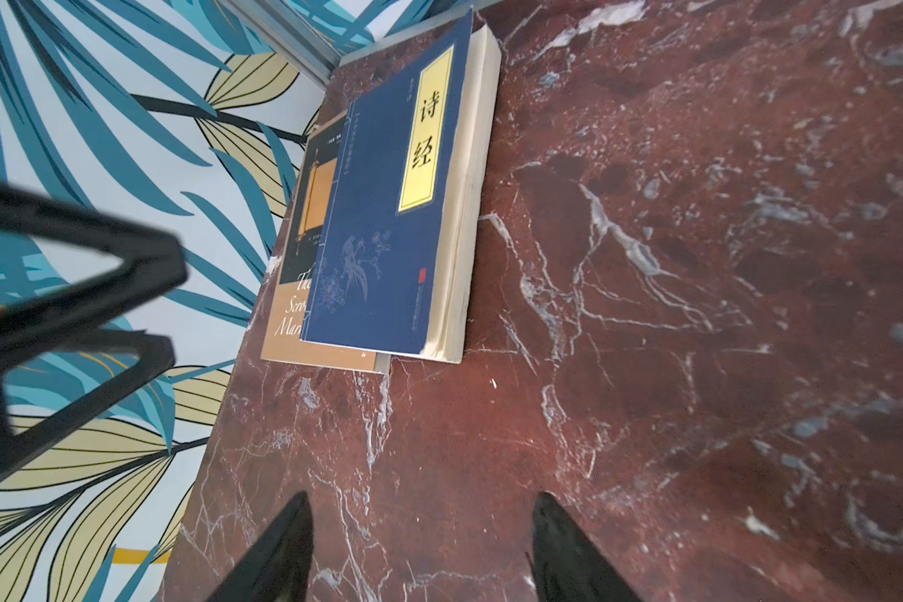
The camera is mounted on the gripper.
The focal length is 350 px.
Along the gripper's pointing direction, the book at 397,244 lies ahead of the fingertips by 14.0 cm.
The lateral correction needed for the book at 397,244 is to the left.
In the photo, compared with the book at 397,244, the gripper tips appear lower.
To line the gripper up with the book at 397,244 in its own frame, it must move 2.6 cm up.
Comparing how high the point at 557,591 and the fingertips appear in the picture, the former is lower.
